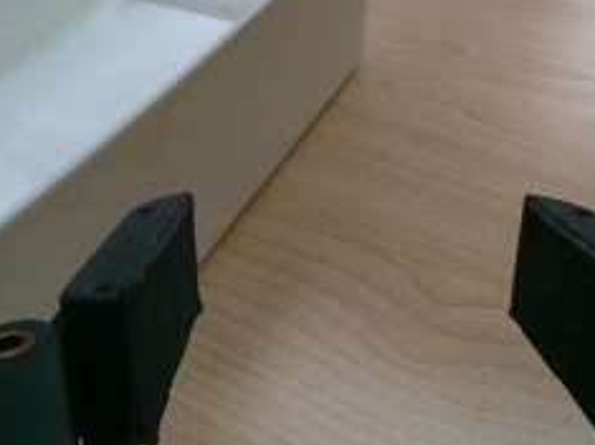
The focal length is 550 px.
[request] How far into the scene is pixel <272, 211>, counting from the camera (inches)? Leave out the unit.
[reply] 9.4
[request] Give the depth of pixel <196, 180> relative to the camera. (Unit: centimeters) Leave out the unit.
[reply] 18.4
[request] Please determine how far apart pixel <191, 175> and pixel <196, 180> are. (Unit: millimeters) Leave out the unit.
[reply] 6
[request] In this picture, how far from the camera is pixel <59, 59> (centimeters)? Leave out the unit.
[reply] 32.0
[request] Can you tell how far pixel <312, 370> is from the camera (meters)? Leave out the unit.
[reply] 0.192
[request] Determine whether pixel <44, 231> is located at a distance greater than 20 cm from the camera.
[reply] No
